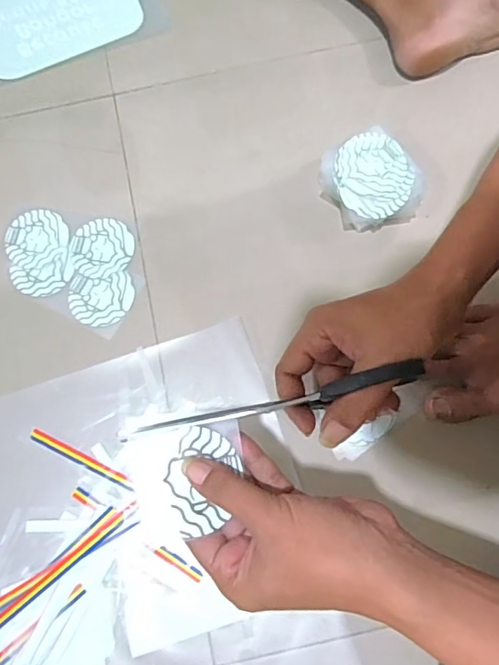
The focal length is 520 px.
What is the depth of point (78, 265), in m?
0.549
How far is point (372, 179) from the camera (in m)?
0.524
